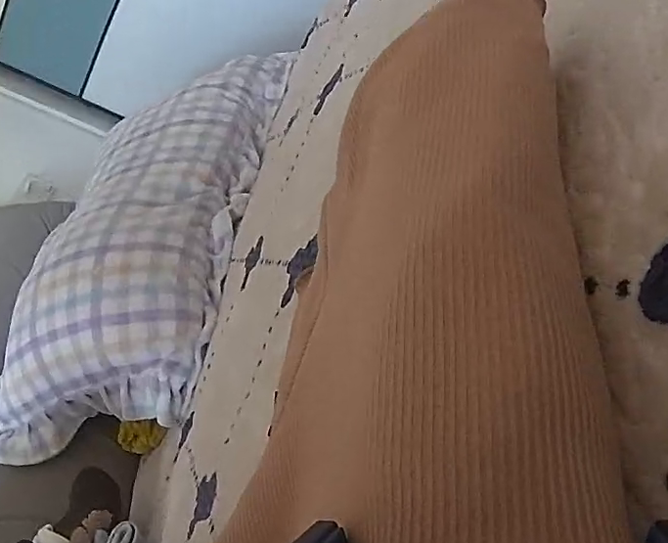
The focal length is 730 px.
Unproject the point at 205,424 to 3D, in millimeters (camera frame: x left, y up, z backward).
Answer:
(125, -141, -678)

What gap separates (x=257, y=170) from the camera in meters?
1.079

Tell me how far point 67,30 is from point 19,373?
1.164 m

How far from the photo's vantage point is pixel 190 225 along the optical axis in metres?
0.955

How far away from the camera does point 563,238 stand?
17.7 cm

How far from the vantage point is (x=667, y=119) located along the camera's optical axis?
0.637 ft

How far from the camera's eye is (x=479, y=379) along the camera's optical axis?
0.459 ft

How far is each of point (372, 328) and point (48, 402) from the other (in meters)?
0.866

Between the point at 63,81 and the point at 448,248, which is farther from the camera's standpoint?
the point at 63,81

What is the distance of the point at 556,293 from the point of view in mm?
155

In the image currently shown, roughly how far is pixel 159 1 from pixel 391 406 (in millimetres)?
1760

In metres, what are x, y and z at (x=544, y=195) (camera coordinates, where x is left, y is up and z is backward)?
(-0.055, 0.021, -0.185)

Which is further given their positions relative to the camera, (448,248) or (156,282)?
(156,282)

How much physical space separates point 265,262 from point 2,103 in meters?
1.500

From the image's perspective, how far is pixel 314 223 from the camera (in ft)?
1.890

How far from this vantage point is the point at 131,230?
93.8 cm

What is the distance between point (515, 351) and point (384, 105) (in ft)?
0.386

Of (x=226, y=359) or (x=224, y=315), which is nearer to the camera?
(x=226, y=359)

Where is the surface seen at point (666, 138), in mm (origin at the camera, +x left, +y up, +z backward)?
(-93, 40, -191)

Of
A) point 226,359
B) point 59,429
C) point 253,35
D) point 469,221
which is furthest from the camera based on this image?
point 253,35

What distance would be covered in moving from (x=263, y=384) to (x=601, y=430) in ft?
1.340

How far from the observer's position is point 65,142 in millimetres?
1857

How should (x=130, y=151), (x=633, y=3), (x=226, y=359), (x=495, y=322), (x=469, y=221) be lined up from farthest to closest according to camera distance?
(x=130, y=151) > (x=226, y=359) > (x=633, y=3) > (x=469, y=221) > (x=495, y=322)
